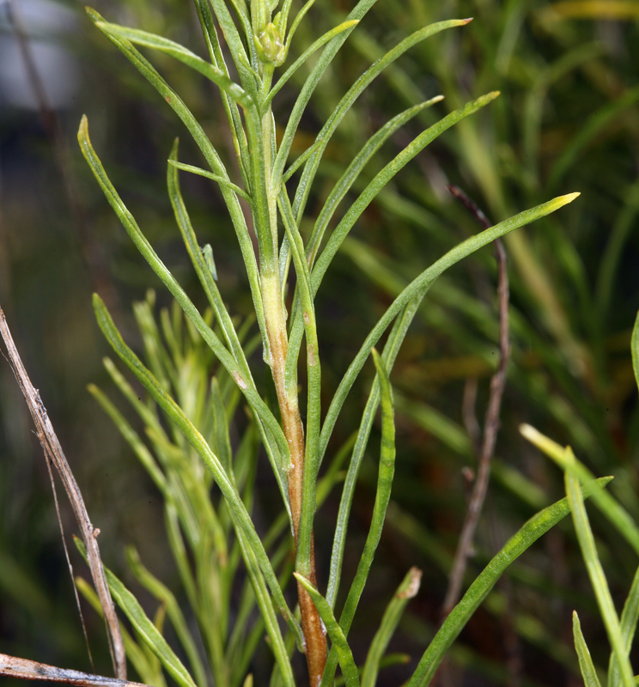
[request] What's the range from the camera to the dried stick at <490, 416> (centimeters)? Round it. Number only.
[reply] 10
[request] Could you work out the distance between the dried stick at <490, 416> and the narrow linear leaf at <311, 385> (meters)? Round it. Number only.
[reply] 0.04
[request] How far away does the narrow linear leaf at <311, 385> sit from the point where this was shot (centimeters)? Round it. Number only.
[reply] 7
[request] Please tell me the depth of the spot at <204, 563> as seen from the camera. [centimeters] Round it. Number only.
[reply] 10
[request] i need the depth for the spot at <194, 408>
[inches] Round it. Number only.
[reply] 4
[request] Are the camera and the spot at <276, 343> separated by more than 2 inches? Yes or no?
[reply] yes
